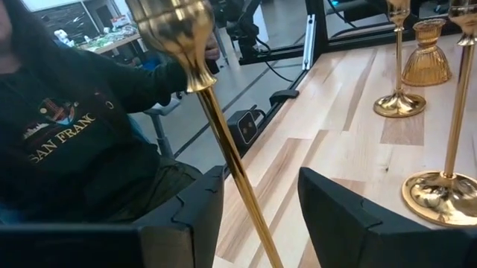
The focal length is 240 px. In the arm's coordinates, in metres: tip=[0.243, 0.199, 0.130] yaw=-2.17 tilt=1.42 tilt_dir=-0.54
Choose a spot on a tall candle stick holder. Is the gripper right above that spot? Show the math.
Tall candle stick holder: at (399, 104)
Going straight down, the gripper lands: below the image
Gap right in the image ≈ 0.191 m
Gap up in the image ≈ 0.243 m
Image right, in the arm's axes = (cos(yaw), sin(yaw)) = (cos(-2.17), sin(-2.17)) = (-0.564, -0.826)
Image up, in the arm's axes = (-sin(yaw), cos(yaw)) = (0.826, -0.564)
Move = gap right × image right + gap up × image up = 0.191 × (-0.564, -0.826) + 0.243 × (0.826, -0.564) = (0.093, -0.295) m
New position = tip + move = (0.243, 0.199) + (0.093, -0.295) = (0.336, -0.096) m
Length of the move = √(0.093² + (-0.295)²) = 0.309 m
Lined up (within 0.02 m)? 0.309 ≥ 0.02, so no
